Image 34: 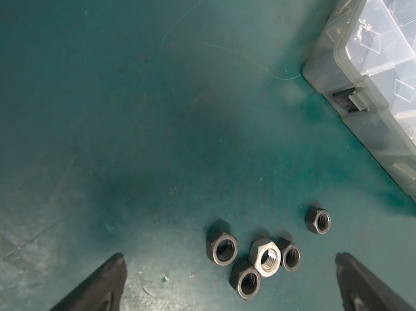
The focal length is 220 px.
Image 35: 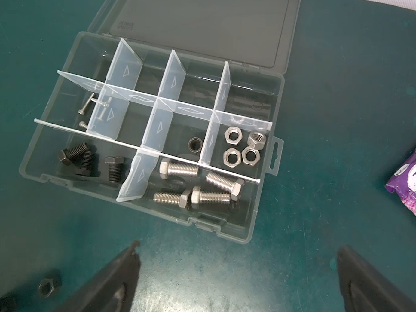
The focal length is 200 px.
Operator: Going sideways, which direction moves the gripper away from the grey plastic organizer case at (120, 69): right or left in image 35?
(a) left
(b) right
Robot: b
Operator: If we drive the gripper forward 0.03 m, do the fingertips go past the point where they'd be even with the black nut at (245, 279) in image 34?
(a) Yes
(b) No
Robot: b
